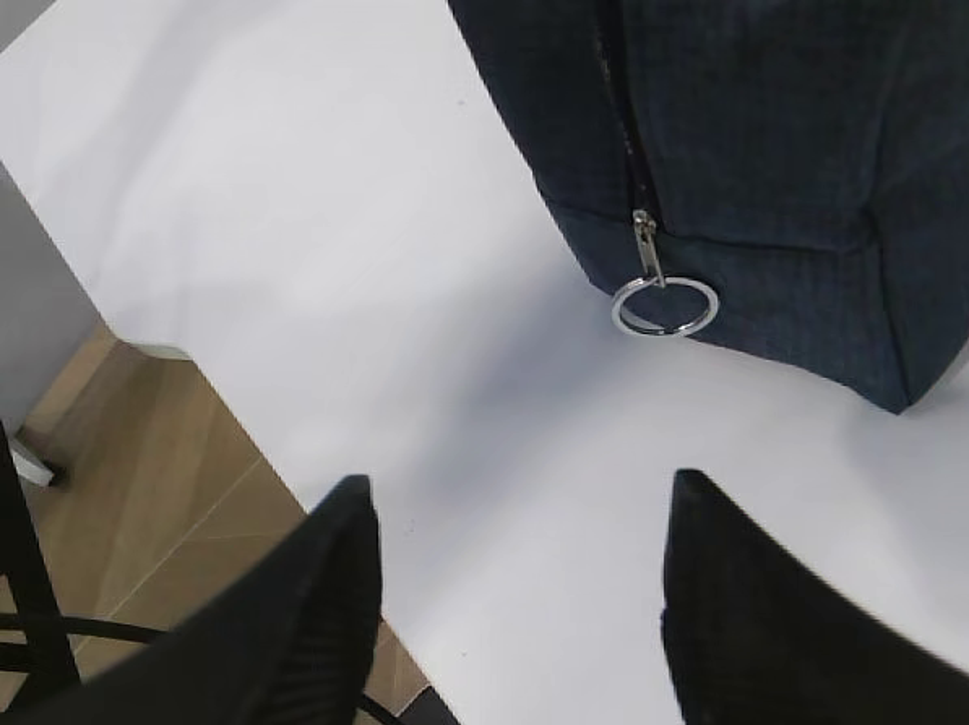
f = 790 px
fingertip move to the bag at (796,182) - right: 2.4 inches, up: 1.5 inches, forward: 2.7 inches
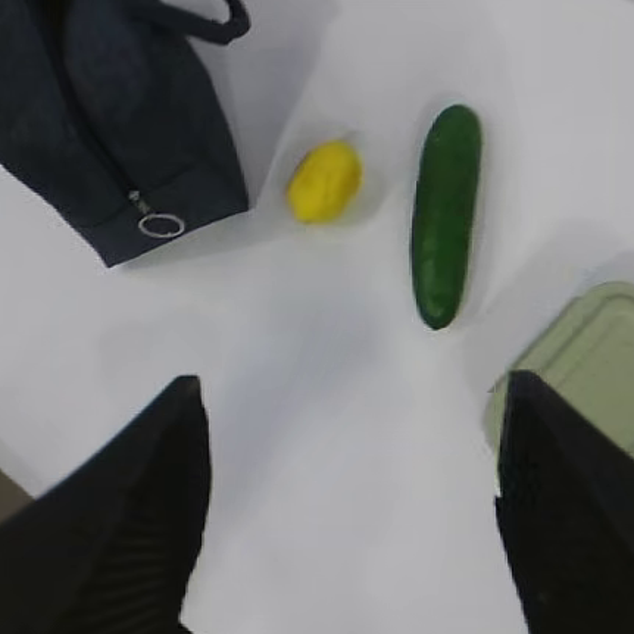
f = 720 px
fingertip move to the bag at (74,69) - left: 5.9 inches, up: 0.3 inches, forward: 12.8 inches
